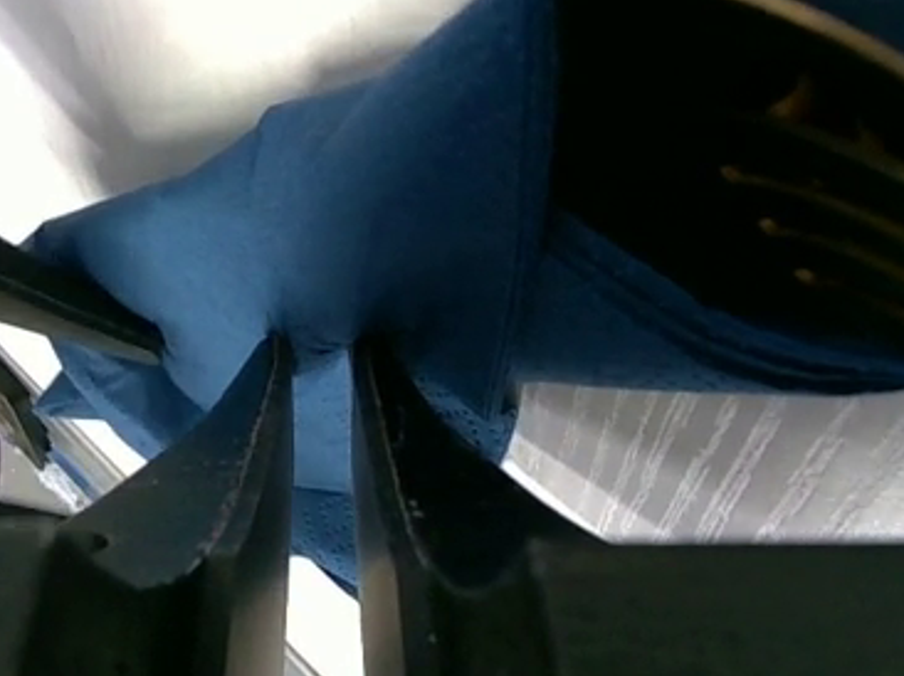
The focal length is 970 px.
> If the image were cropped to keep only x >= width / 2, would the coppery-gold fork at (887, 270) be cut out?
no
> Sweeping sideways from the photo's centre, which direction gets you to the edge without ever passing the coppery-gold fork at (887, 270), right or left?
left
